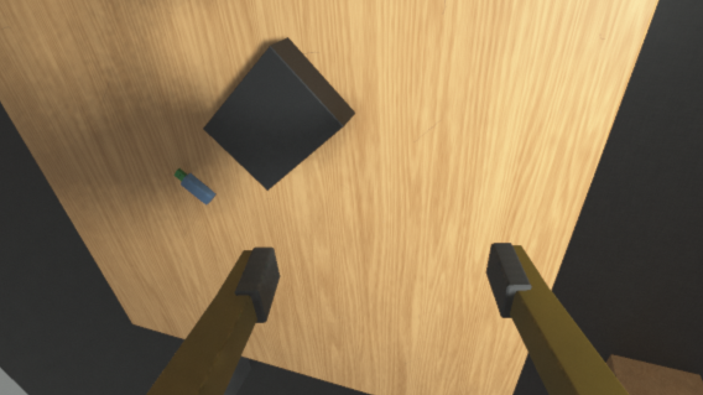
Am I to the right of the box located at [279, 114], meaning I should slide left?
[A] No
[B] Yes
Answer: [B]
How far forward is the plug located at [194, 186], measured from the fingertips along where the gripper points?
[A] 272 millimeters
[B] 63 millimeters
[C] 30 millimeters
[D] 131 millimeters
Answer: [A]
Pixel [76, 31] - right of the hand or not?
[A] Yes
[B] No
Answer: [B]
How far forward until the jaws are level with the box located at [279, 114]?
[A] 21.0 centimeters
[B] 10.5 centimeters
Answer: [A]
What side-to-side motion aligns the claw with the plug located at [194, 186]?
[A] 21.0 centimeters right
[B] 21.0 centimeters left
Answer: [B]
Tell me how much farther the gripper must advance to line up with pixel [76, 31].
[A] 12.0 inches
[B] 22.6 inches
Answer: [A]
